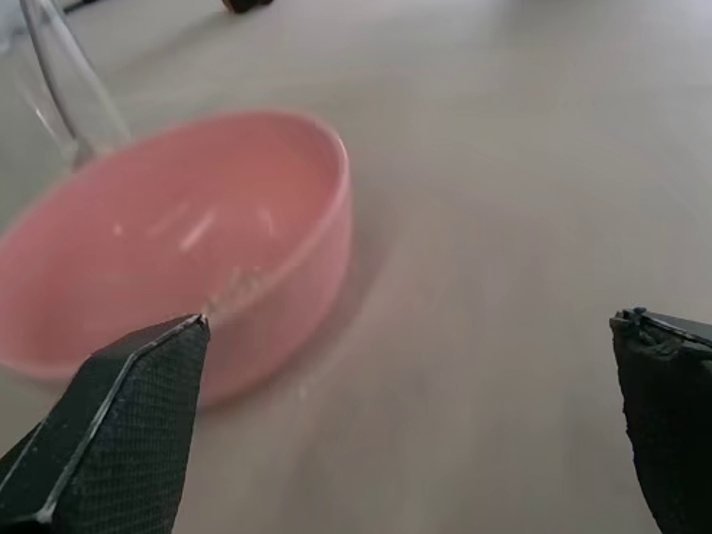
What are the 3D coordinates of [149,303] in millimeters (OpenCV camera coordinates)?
(-80, 14, 220)

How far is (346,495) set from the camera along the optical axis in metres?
0.142

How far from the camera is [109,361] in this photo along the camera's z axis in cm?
7.5

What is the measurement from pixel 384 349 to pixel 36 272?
13.2 cm

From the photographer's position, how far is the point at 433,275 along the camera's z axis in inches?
7.76

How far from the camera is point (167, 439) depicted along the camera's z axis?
0.261ft

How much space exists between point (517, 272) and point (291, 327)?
7.5 cm

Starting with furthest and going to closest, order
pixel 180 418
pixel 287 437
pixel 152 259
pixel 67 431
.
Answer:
pixel 152 259, pixel 287 437, pixel 180 418, pixel 67 431

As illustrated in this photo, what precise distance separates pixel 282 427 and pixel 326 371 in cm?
2.2

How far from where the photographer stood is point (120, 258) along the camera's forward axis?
229mm

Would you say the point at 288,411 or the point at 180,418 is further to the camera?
the point at 288,411

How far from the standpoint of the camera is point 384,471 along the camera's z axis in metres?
0.145

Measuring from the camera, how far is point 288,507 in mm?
143

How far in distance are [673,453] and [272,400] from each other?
120 mm

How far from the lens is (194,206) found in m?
0.243

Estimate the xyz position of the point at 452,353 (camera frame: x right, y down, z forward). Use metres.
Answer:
(0.028, 0.026, 0.169)

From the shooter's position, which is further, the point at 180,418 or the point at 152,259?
the point at 152,259

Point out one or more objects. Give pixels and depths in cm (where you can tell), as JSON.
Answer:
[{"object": "bowl", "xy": [159, 253], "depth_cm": 23.1}, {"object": "mug", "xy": [9, 73]}]
